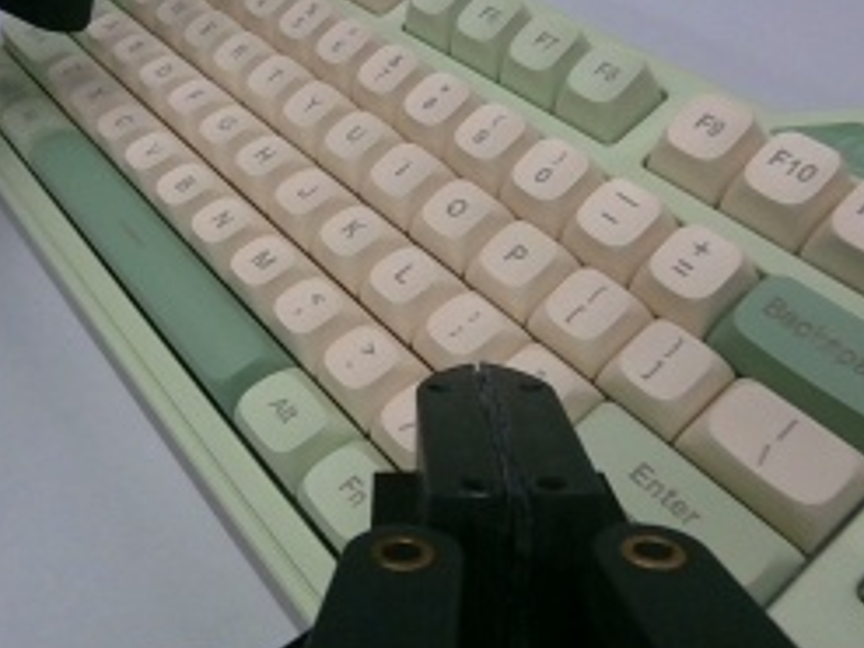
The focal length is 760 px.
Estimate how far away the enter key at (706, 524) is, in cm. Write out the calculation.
Real span ≈ 4.1 cm
Opposite edges: (578, 422), (783, 586)
Span in the image = √((783 - 578)² + (586 - 422)²) = 263 px
Depth = focal length · real span / span in the image = 760 · 4.1 / 263 = 11.8 cm
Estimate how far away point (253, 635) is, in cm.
15.5
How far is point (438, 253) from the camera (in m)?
0.165
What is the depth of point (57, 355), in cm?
20.8
